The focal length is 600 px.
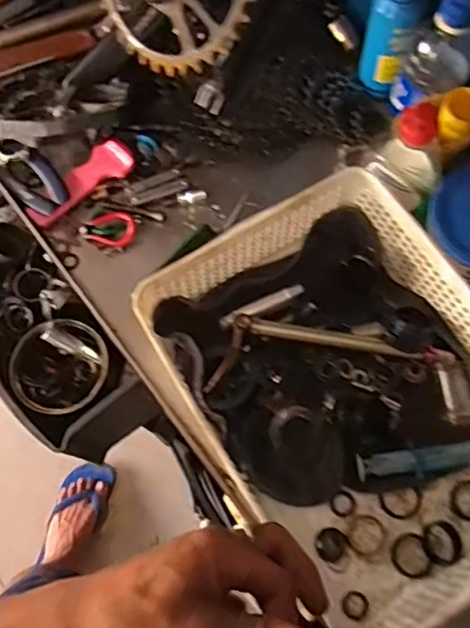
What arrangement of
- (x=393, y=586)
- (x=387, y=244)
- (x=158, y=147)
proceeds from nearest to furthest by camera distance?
(x=393, y=586) → (x=387, y=244) → (x=158, y=147)

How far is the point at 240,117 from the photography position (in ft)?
2.06

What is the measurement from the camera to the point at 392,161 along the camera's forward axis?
1.744ft

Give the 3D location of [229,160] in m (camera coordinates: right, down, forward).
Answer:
(-0.005, -0.162, 0.629)

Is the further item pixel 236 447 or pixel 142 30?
pixel 142 30

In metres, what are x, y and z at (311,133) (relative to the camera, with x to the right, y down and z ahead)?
(0.080, -0.190, 0.626)

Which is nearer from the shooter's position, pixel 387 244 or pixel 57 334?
pixel 387 244

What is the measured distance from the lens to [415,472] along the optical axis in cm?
50.4

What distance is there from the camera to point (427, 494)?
52.2cm

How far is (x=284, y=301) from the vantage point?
0.56 meters

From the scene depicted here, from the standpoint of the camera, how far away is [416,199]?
1.784 feet

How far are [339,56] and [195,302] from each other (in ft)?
1.09

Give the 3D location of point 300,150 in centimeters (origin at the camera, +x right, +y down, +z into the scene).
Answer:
(6.9, -17.3, 62.8)

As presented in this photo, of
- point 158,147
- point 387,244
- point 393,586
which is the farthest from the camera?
point 158,147

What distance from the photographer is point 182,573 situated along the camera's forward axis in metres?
0.32

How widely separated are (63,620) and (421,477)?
0.31 meters

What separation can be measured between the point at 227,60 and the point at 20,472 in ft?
3.76

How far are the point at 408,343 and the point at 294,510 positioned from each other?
6.96 inches

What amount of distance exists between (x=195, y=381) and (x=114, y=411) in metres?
0.26

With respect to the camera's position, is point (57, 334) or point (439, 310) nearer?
point (439, 310)

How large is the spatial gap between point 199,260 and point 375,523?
268 millimetres

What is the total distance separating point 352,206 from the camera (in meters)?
0.57

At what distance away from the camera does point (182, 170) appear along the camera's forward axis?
628 millimetres
